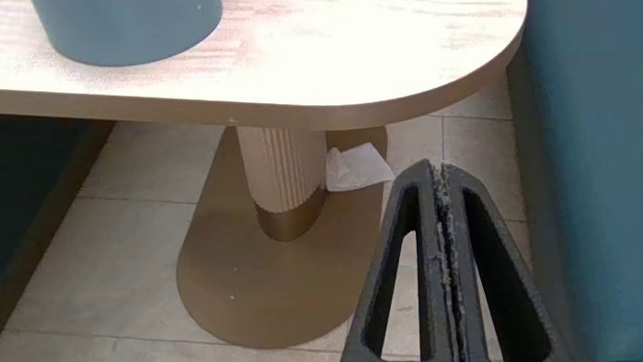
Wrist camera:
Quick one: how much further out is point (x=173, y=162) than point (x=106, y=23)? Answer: 102.6 centimetres
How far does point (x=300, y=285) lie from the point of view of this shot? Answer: 114.7 centimetres
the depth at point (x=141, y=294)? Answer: 114.7 centimetres
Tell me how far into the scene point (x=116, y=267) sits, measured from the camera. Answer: 119.0 centimetres
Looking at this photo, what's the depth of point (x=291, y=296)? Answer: 113.2 centimetres
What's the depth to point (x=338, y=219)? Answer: 125.1 centimetres
